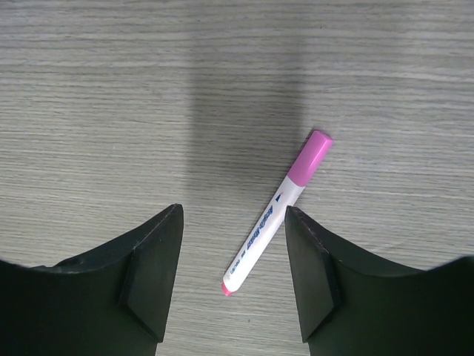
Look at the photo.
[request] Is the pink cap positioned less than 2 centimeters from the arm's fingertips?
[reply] No
